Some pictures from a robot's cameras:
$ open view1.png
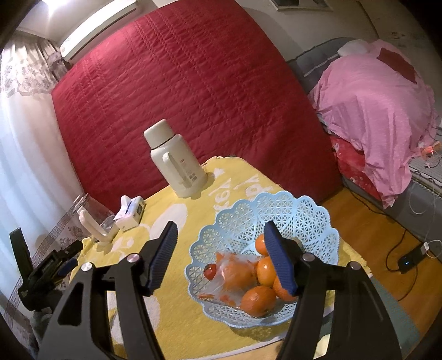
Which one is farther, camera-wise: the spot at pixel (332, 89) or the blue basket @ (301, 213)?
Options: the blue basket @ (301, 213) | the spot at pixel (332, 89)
the spot at pixel (332, 89)
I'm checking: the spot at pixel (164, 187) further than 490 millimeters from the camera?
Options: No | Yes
Yes
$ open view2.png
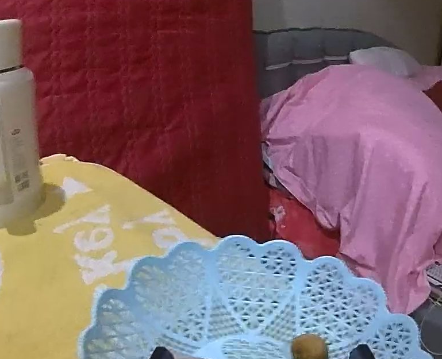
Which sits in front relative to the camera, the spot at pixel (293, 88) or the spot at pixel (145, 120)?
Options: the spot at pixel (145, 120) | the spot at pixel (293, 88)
the spot at pixel (145, 120)
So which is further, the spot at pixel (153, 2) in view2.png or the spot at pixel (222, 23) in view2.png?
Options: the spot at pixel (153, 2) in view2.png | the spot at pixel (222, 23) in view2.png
the spot at pixel (222, 23) in view2.png
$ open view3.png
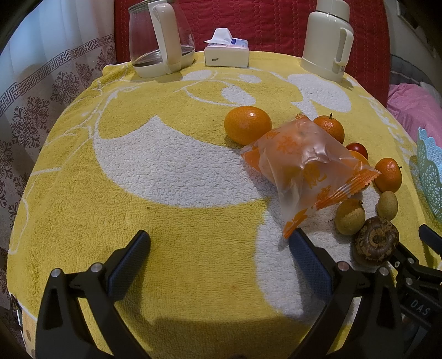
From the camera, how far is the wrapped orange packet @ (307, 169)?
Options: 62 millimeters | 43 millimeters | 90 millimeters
90 millimeters
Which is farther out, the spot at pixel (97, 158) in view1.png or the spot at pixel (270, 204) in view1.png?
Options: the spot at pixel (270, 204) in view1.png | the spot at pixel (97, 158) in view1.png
the spot at pixel (97, 158) in view1.png
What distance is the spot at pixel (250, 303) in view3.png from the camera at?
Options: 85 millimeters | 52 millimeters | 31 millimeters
85 millimeters
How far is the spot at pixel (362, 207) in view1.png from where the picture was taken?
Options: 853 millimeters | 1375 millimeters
853 millimeters
